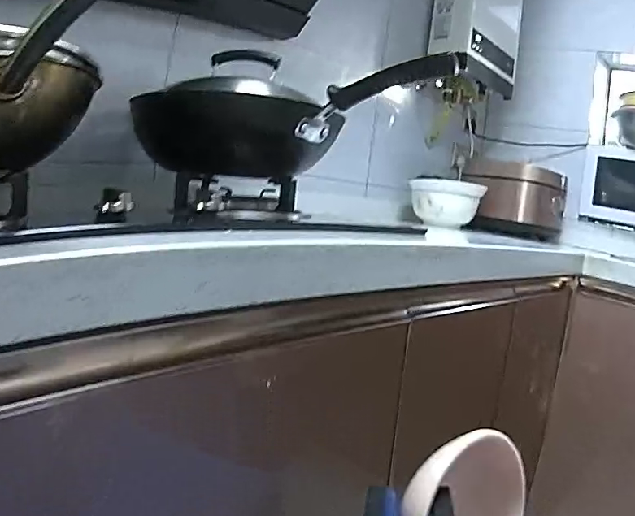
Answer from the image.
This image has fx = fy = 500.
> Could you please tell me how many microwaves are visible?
One
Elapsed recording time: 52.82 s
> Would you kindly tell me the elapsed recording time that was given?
The elapsed recording time is 52.82 s.
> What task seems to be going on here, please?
Holding a pale pink bowl-like item
> i need the depth for the brown rice cooker at (519, 197)
Use meters.
1.29
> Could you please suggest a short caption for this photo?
Kitchen counter seen from a gripper
> please estimate depth for the white counter at (173, 286)
Use meters.
0.31
